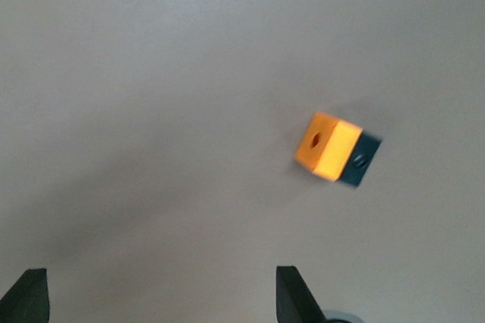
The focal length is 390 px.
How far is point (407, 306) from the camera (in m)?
0.630
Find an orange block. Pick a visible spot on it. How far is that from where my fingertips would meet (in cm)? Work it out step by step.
Where the fingertips would meet: pixel (162, 274), depth ≈ 16.4 cm
Orange block: pixel (329, 140), depth ≈ 48.1 cm
Ahead = object depth - fingertip depth = 48.1 - 16.4 = 31.7 cm
Right of the fingertips ≈ 18.7 cm
Down from the fingertips ≈ -5.0 cm
Distance = sqrt(ahead^2 + right^2 + down^2) = sqrt(31.7^2 + 18.7^2 + (-5.0)^2) = 37.1 cm
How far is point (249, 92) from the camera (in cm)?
53.4
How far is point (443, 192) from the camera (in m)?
0.591
